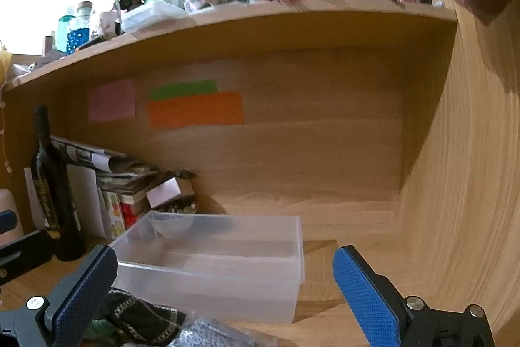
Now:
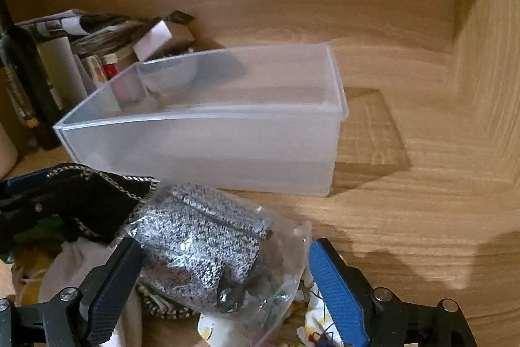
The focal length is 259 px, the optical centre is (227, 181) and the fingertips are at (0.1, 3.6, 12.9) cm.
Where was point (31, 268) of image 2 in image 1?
out of view
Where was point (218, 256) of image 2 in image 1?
out of view
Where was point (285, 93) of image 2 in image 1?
[263, 248]
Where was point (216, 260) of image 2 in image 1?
out of view
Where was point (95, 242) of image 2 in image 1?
[140, 346]
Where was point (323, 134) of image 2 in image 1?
[289, 283]
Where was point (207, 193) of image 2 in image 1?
[220, 323]
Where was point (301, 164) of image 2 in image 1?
[275, 305]
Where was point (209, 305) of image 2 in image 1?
out of view
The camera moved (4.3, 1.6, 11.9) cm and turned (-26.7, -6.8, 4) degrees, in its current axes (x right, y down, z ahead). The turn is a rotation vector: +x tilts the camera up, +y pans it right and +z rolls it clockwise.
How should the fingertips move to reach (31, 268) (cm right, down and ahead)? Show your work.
Same point in image 1: out of view, so can't triangulate
Estimated depth ~ 13.9 cm
Right of the camera ~ -14.3 cm
Down from the camera ~ 6.4 cm
From the fingertips = (right, down, depth) - fingertips = (-14.3, 6.4, 13.9) - (0.1, 3.6, 12.9) = (-14.4, 2.8, 1.0) cm
Would the fingertips close on that exact spot? no
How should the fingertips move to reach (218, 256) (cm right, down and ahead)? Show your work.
Same point in image 1: out of view, so can't triangulate
Estimated depth ~ 12.0 cm
Right of the camera = (x - centre x) * depth / focal length = (218 - 227) * 12.0 / 259 = -0.4 cm
Down from the camera = (y - centre y) * depth / focal length = (256 - 181) * 12.0 / 259 = 3.5 cm
From the fingertips = (right, down, depth) - fingertips = (-0.4, 3.5, 12.0) - (0.1, 3.6, 12.9) = (-0.5, -0.1, -0.9) cm
Would the fingertips close on that exact spot? yes
